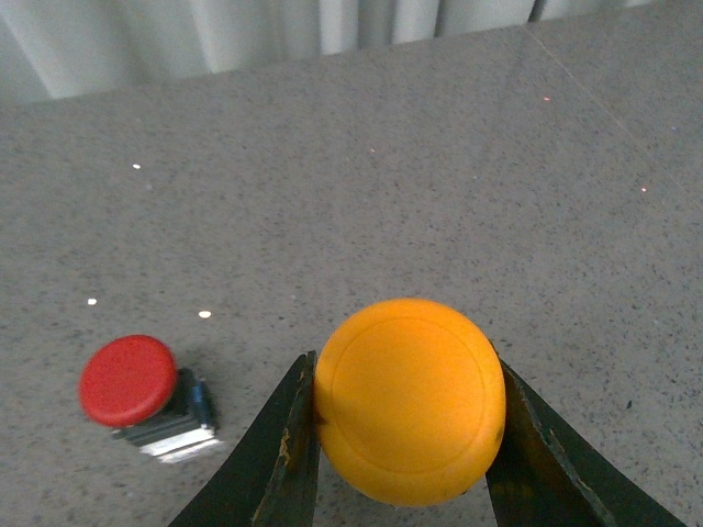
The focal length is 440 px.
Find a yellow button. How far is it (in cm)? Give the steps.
Pixel: (411, 389)
Endpoints: (409, 299), (409, 505)
Span in pixels = 505 - 299 = 206 px
True span ≈ 3.8 cm
Distance from the camera = focal length · true span / span in pixels = 440 · 3.8 / 206 = 8.1 cm
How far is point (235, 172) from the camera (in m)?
0.347
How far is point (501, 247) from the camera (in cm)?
31.1
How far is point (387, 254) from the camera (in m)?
0.305
